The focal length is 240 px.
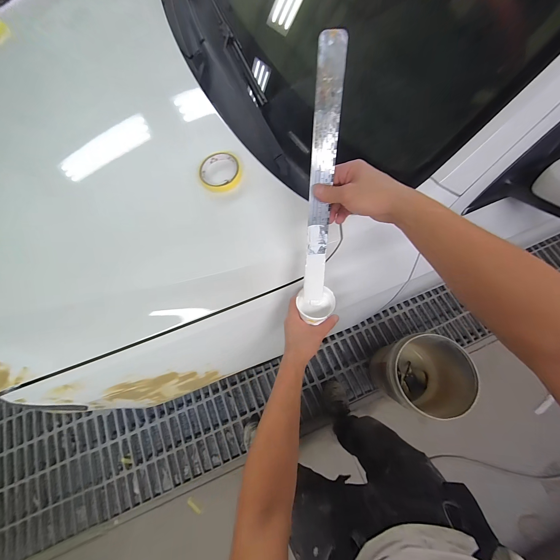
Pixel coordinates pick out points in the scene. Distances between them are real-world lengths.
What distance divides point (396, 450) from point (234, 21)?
6.314ft

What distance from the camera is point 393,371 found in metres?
0.92

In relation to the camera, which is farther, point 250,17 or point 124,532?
point 250,17

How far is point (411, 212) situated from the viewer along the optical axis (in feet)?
0.92

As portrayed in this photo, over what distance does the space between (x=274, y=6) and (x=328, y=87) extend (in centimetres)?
146.5

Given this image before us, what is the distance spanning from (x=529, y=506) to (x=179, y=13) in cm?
223.3

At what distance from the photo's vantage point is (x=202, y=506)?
105.7 cm

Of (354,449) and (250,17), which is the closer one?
(354,449)

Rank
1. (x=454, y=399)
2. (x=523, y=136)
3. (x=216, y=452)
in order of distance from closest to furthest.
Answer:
(x=523, y=136) → (x=454, y=399) → (x=216, y=452)

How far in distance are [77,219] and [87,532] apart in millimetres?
1677

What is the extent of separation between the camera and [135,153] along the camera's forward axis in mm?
1977

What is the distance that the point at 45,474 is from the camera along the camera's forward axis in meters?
1.11

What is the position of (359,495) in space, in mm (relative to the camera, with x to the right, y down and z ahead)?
(174, 470, 522)

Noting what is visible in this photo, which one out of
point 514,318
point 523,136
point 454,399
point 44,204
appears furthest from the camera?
point 44,204

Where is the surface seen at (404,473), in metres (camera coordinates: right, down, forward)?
(0.272, 0.424, 0.524)

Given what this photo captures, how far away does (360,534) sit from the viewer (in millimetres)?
440

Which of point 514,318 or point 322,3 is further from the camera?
point 322,3

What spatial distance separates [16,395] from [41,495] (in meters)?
1.05

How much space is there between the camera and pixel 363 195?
0.997ft

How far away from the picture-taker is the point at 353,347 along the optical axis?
129.8 centimetres

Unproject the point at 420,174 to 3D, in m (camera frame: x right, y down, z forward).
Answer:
(0.264, -0.198, 0.449)

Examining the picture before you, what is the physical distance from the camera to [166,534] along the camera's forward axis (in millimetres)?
1020

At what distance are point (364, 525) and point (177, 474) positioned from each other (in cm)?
99.8
